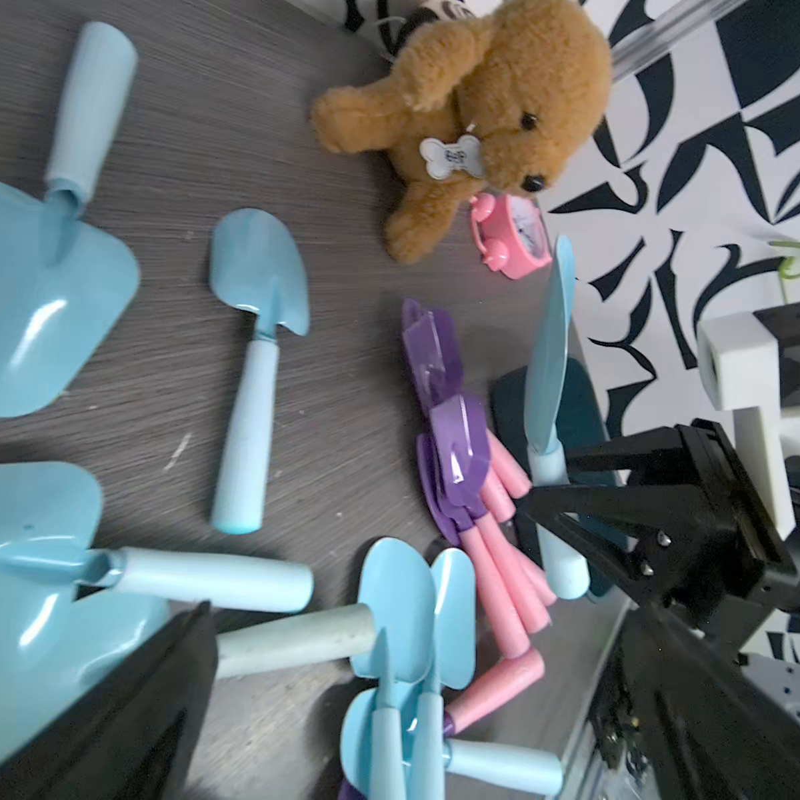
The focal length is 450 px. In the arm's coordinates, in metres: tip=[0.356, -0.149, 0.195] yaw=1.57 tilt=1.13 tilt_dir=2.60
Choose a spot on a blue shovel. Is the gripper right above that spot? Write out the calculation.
Blue shovel: at (34, 281)
Spot straight below the gripper: (130, 618)
Error right in the image: about -0.074 m
Error up in the image: about 0.121 m
Image right, in the arm's axes = (cos(yaw), sin(yaw)) = (cos(1.57), sin(1.57)) = (0.001, 1.000)
Image up, in the arm's axes = (-sin(yaw), cos(yaw)) = (-1.000, 0.001)
Move = error right * image right + error up * image up = -0.074 * (0.001, 1.000) + 0.121 * (-1.000, 0.001) = (-0.121, -0.074) m
New position = tip + move = (0.356, -0.149) + (-0.121, -0.074) = (0.235, -0.223) m
Distance to move = sqrt((-0.121)^2 + (-0.074)^2) = 0.142 m
Lined up (within 0.02 m)? 0.142 >= 0.02, so no
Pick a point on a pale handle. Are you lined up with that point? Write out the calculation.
Pale handle: at (331, 635)
Spot straight below the gripper: (130, 618)
Error right in the image: about 0.092 m
Error up in the image: about -0.010 m
Image right, in the arm's axes = (cos(yaw), sin(yaw)) = (cos(1.57), sin(1.57)) = (0.001, 1.000)
Image up, in the arm's axes = (-sin(yaw), cos(yaw)) = (-1.000, 0.001)
Move = error right * image right + error up * image up = 0.092 * (0.001, 1.000) + (-0.010) * (-1.000, 0.001) = (0.010, 0.092) m
New position = tip + move = (0.356, -0.149) + (0.010, 0.092) = (0.366, -0.057) m
Distance to move = sqrt(0.010^2 + 0.092^2) = 0.093 m
Lined up (within 0.02 m)? 0.093 >= 0.02, so no
